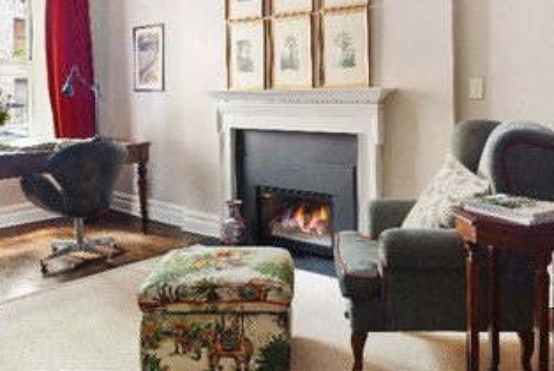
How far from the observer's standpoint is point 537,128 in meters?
2.19

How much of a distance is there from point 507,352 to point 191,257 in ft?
4.75

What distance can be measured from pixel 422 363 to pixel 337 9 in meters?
2.24

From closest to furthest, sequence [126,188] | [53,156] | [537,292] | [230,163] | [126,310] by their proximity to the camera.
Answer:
[537,292], [126,310], [53,156], [230,163], [126,188]

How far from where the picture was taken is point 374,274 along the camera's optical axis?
2269mm

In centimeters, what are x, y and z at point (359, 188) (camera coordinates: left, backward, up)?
(-54, -378, -1)

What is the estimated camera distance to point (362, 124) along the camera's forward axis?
3.66 metres

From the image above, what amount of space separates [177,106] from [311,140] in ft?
5.00

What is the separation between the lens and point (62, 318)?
3.11m

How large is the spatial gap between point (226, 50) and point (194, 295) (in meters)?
2.60

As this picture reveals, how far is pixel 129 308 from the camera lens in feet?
10.6

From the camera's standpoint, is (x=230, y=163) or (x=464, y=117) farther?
(x=230, y=163)

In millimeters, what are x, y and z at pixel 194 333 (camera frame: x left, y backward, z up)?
(313, -2312, -554)

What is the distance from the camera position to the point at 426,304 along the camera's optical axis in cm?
224

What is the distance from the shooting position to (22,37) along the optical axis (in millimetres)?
5197

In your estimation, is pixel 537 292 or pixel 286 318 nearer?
pixel 537 292

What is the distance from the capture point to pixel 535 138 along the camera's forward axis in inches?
84.3

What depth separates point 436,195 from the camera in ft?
8.14

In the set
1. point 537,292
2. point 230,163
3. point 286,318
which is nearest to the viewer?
point 537,292

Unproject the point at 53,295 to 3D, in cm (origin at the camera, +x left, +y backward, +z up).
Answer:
(128, -344, -62)

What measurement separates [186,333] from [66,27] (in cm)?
382

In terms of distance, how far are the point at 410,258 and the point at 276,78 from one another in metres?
2.28

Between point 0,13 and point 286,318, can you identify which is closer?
point 286,318
